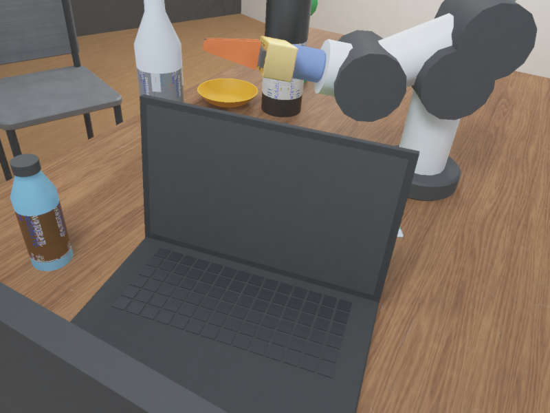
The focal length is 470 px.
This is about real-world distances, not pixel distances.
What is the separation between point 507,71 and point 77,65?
1.815 meters

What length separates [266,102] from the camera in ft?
3.300

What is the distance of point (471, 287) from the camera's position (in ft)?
2.055

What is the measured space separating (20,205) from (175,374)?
0.871ft

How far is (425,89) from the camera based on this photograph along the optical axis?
67.8 centimetres

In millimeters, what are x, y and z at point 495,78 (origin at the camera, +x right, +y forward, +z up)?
(313, 669, 182)

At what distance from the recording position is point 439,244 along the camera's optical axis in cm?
69.6

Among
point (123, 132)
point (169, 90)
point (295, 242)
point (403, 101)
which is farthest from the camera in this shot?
point (403, 101)

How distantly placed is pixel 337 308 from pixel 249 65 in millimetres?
372

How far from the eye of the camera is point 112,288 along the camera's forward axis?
570 mm

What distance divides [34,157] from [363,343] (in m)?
0.431

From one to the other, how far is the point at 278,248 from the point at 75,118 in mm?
2377

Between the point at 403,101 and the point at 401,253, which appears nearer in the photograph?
the point at 401,253

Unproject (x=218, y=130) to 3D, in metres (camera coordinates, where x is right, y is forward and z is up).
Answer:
(-0.064, 0.542, 0.087)

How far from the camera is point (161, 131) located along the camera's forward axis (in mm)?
567

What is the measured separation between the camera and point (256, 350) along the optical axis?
0.509 metres

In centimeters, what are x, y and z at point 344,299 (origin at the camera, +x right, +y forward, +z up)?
(8.5, 57.9, -11.4)

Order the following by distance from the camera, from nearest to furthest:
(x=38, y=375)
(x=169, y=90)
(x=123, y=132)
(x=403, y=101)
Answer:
(x=38, y=375) → (x=169, y=90) → (x=123, y=132) → (x=403, y=101)

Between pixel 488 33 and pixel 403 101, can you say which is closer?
pixel 488 33

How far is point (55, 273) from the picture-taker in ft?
1.969

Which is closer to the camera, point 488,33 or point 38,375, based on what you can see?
point 38,375

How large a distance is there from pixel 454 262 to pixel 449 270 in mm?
19

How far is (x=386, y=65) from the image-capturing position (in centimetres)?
67.2
